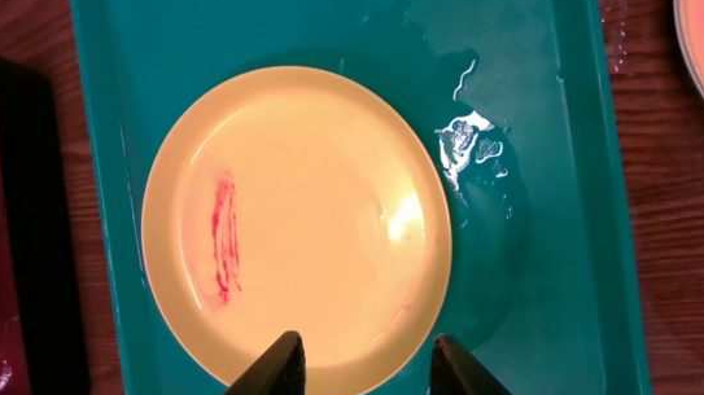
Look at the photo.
Query: Can you tell me whether the surface at (200, 203) or the surface at (560, 102) is closer to the camera?
Result: Of the surface at (200, 203) and the surface at (560, 102), the camera is closer to the surface at (560, 102).
Query: How much farther from the camera is the surface at (191, 169) than the surface at (294, 346)? Round it.
Result: With the surface at (294, 346) set to zero depth, the surface at (191, 169) sits at 0.18 m.
Query: The surface at (355, 149) — depth? Round it.
Result: Along the camera's viewing axis, the surface at (355, 149) is 0.23 m out.
Query: In the actual world, the surface at (560, 102) is how far from the surface at (355, 149)? Round it.
Result: A string stretched from the surface at (560, 102) to the surface at (355, 149) would measure 0.11 m.
Query: Could you estimate how far the surface at (622, 135) is from the camera? Round it.
Result: The estimated depth of the surface at (622, 135) from the camera is 0.20 m.
Query: How much distance separates the camera from the surface at (358, 22)? Round it.
Result: In camera coordinates, the surface at (358, 22) has a depth of 0.24 m.
Query: Measure the straight-line distance from the surface at (358, 22) to the surface at (622, 135). Round it.
Result: The direct distance between the surface at (358, 22) and the surface at (622, 135) works out to 0.15 m.
